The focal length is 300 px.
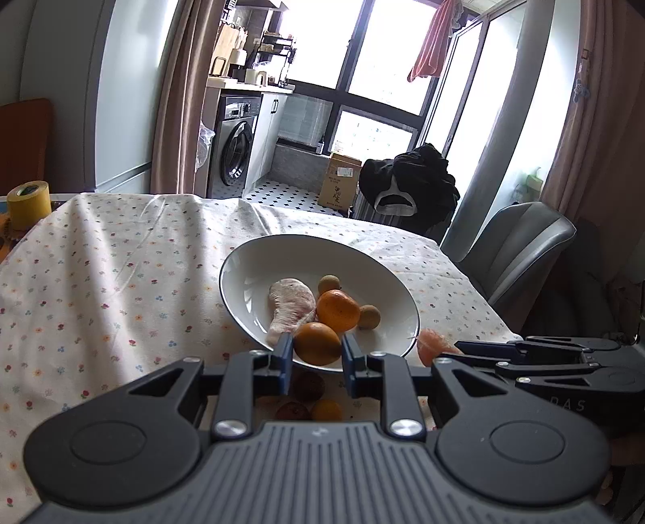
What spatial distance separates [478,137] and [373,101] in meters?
1.394

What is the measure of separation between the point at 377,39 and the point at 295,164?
147.6cm

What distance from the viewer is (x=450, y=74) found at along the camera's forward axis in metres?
1.934

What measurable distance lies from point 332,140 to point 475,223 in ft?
6.126

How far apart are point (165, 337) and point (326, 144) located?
2.775 m

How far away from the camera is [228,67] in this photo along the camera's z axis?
1.577m

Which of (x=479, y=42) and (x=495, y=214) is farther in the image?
(x=479, y=42)

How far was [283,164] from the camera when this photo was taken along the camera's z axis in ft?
9.160

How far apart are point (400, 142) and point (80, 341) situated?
2.927 metres

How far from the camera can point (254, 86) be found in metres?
1.604

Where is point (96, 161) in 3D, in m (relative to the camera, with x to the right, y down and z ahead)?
(-0.689, -0.334, 0.697)

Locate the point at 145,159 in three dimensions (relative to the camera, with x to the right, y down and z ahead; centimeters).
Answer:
(-67.2, -42.5, 97.2)

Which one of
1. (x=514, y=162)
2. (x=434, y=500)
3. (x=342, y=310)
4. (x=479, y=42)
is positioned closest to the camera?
(x=434, y=500)

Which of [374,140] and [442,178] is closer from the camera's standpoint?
[442,178]

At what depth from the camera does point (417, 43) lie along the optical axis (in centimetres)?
203.3

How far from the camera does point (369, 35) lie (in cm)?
208.8

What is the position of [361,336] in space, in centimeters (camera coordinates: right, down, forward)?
(4.5, 7.0, 30.3)

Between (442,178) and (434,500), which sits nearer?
(434,500)

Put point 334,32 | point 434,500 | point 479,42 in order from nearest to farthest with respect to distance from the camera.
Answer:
point 434,500, point 479,42, point 334,32

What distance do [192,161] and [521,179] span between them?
1.517 meters

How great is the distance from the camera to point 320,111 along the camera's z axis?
2594 millimetres

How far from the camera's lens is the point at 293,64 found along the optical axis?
7.820 ft

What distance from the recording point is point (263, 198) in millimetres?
2395
